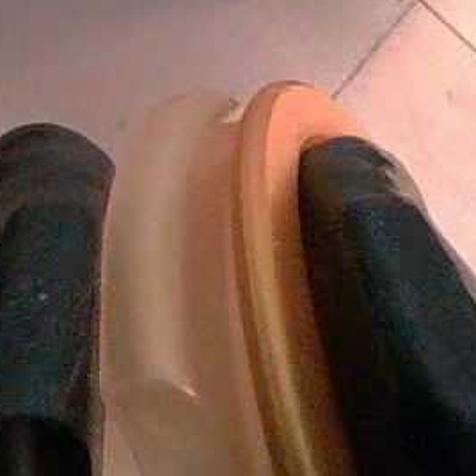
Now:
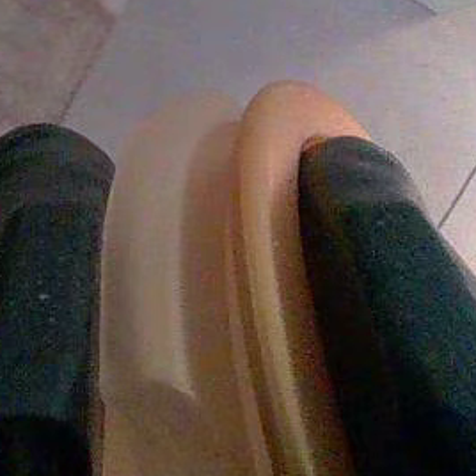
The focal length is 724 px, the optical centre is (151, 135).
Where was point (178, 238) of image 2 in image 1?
moved
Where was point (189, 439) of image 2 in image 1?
moved
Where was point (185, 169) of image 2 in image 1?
moved
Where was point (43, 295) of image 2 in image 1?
on the gripper
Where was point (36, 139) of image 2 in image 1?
on the gripper
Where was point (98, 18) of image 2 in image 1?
out of view
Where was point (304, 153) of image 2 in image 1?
on the gripper
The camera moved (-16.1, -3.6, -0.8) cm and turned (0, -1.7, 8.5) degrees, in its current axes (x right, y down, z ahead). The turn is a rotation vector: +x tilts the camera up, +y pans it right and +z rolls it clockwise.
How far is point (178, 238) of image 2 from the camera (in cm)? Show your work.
In image 1: it moved, so can't triangulate
Depth ~ 7.0 cm
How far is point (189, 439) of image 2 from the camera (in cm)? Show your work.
In image 1: it moved, so can't triangulate
Depth ~ 6.0 cm
